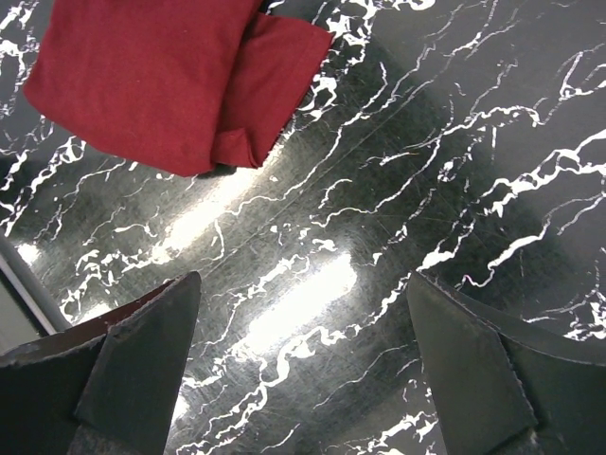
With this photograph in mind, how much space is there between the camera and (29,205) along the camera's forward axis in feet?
1.386

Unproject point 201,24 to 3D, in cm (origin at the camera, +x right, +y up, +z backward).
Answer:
(-9.8, 19.2, -34.0)

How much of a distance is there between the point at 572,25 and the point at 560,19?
0.036 feet

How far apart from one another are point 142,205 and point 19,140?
0.174 m

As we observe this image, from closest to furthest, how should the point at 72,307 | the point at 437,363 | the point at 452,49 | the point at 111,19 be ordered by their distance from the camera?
the point at 437,363 → the point at 452,49 → the point at 111,19 → the point at 72,307

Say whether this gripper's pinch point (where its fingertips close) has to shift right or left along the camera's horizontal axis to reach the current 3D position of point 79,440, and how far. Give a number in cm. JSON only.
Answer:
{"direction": "left", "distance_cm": 4.3}

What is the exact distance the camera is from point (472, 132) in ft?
1.071

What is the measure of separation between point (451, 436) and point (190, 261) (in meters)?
0.324

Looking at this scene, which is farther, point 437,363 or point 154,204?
point 154,204

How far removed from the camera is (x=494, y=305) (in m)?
0.331

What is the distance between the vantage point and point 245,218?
0.372m

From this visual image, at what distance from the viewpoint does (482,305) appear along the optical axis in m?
0.105

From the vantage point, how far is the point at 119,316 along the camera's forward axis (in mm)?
99

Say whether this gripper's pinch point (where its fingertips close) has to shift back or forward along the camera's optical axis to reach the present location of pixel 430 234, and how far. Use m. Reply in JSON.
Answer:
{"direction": "forward", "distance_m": 0.189}

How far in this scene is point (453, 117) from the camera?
1.080ft

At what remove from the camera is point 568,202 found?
31.5 cm

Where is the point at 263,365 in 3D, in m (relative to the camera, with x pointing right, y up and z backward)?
(-0.044, -0.136, -0.376)

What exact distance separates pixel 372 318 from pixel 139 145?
281 mm

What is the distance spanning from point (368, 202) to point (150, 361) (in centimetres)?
27.3

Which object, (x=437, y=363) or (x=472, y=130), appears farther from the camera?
(x=472, y=130)

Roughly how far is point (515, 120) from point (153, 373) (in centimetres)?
34.0

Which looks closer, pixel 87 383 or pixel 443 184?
pixel 87 383

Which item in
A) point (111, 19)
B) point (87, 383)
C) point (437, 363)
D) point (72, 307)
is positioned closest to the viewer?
point (87, 383)

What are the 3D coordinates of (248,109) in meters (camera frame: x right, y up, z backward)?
(-0.055, 0.115, -0.350)

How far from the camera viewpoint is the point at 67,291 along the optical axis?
0.419m

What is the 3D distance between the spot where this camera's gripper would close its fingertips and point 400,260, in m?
0.215

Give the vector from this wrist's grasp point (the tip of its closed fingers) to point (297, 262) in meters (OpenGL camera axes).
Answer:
(-0.007, -0.010, -0.215)
